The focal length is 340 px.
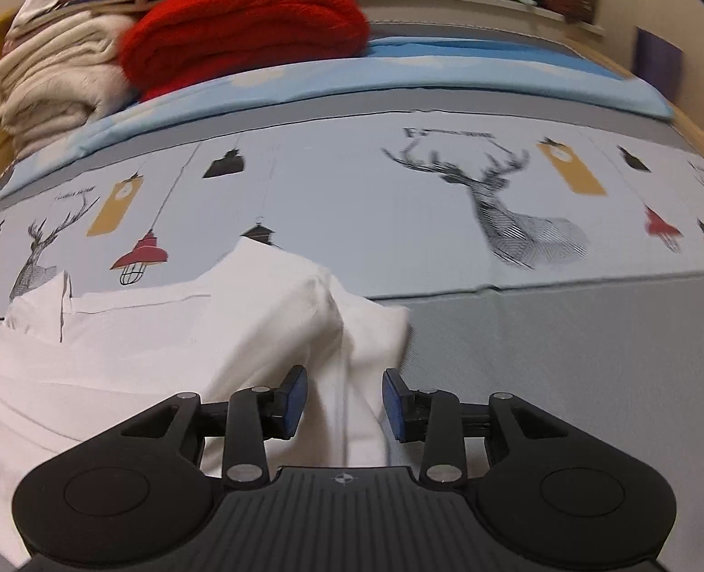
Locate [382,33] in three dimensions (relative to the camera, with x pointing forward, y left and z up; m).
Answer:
(0.777, -0.091, 0.732)

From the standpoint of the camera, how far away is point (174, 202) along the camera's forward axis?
0.361 meters

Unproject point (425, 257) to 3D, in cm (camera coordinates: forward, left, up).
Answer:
(27.6, -6.1, 2.4)

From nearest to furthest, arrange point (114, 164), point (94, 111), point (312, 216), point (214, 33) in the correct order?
point (312, 216)
point (114, 164)
point (214, 33)
point (94, 111)

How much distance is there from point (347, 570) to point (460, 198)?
1.083ft

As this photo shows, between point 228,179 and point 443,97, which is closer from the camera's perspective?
point 228,179

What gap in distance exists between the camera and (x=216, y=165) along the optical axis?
1.313ft

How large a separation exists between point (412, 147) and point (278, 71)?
0.387 meters

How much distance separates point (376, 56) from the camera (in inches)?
25.29

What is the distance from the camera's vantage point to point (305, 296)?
162 mm

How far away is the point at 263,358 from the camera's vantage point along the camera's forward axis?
153mm

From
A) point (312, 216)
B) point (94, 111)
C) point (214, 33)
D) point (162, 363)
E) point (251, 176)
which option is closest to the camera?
point (162, 363)

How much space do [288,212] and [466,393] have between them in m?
0.233

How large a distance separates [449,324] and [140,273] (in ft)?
0.964

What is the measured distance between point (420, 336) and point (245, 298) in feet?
0.444

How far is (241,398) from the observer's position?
90mm

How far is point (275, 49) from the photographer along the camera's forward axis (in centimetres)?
59.5

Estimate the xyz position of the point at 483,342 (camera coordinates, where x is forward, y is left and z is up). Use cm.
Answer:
(22.4, -9.3, -4.0)

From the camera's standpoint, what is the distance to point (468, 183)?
0.334 metres

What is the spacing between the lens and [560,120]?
0.439 m

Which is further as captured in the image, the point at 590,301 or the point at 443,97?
the point at 443,97

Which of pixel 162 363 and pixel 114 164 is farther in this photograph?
pixel 114 164

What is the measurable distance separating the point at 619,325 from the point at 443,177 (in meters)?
0.232
